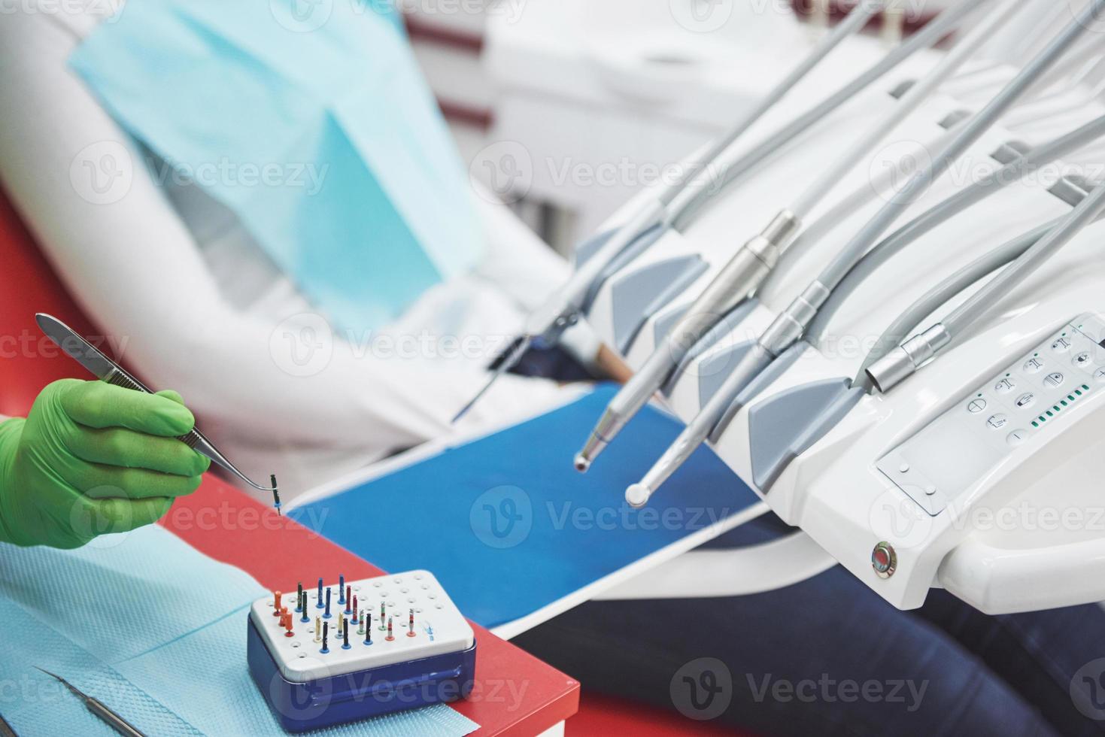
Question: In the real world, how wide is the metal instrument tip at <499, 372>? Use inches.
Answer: 0.2 in.

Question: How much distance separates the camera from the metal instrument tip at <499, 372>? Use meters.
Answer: 0.925 m.

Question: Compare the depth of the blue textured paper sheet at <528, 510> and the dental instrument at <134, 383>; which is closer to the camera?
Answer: The dental instrument.

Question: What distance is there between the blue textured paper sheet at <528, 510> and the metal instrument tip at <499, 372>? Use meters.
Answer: 0.086 m.

